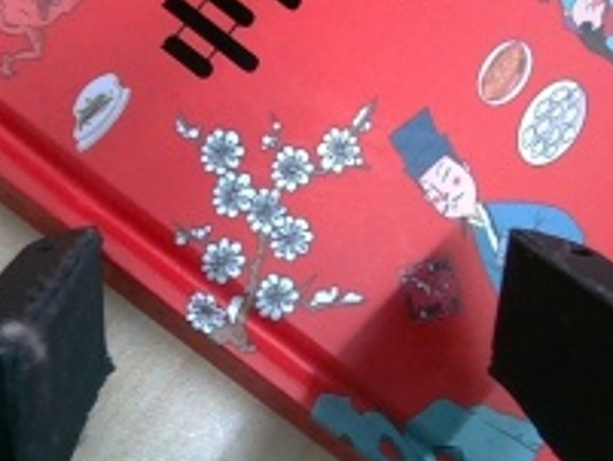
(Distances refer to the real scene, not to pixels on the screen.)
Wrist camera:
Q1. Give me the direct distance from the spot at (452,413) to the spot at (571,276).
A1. Approx. 3.0 centimetres

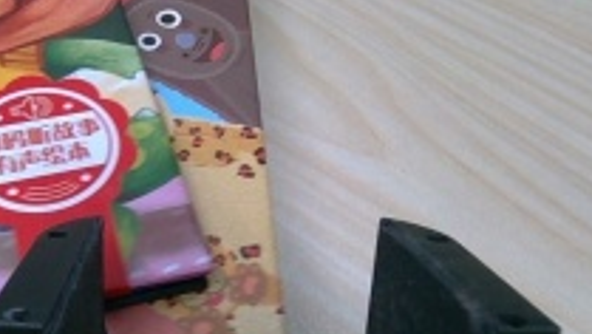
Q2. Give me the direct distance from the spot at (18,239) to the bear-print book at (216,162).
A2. Approx. 4.7 centimetres

